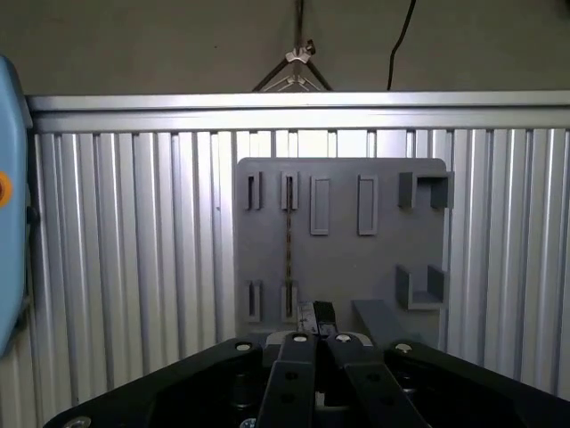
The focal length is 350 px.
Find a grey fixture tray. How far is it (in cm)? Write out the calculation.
Location: (367, 216)
Endpoints: (236, 242), (442, 252)
Span in pixels = √((442 - 236)² + (252 - 242)²) = 206 px
Actual span ≈ 20.8 cm
Depth = focal length × actual span / span in pixels = 350 × 20.8 / 206 = 35.3 cm
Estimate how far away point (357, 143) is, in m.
0.353
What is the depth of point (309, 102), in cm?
35.0
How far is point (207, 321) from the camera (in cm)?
36.9
